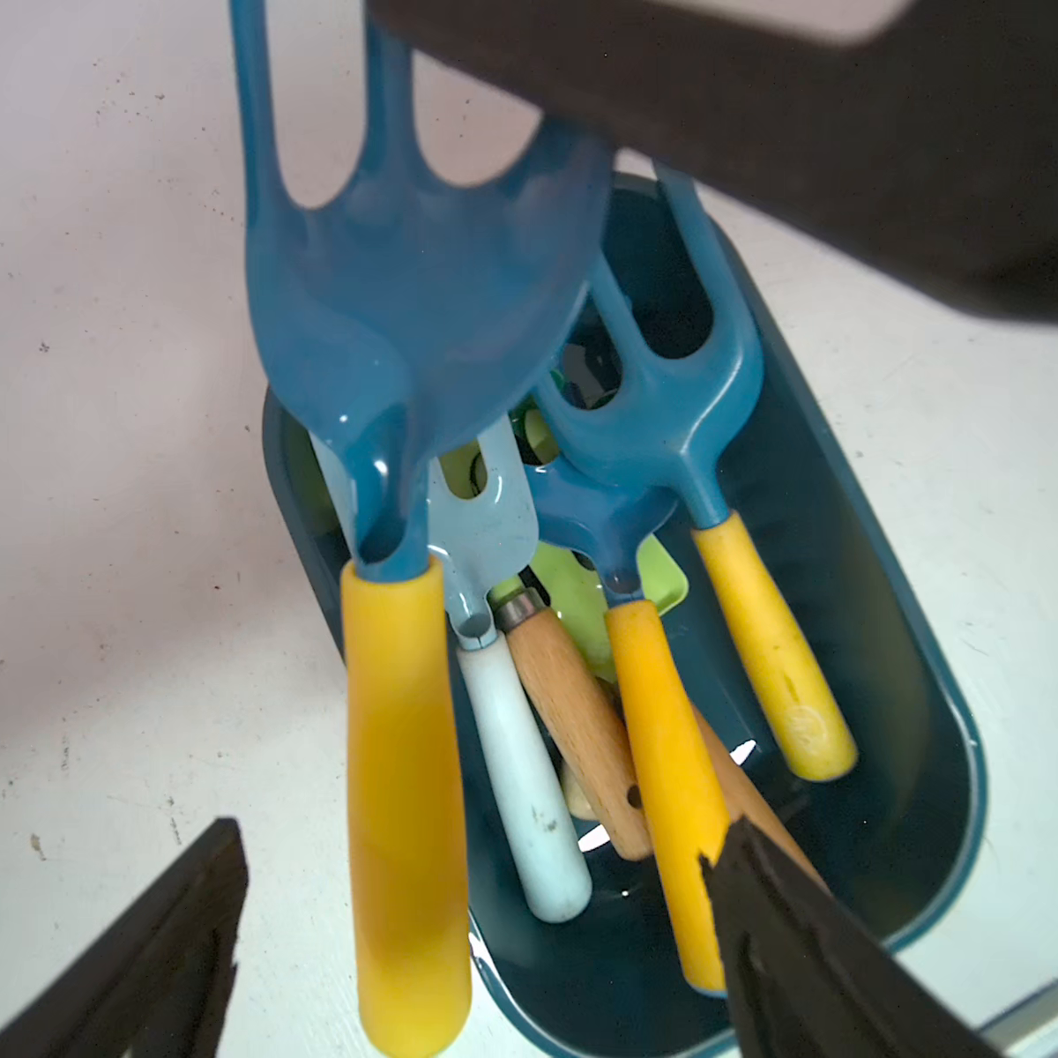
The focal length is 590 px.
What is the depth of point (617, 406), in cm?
20.0
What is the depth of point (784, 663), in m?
0.207
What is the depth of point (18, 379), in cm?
25.3
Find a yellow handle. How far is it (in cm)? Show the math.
Pixel: (417, 920)
Opposite edges: (348, 812), (462, 806)
Apparent span = √((462 - 348)² + (812 - 806)²) = 114 px
Actual span ≈ 2.1 cm
Depth = focal length × actual span / apparent span = 590 × 2.1 / 114 = 10.9 cm
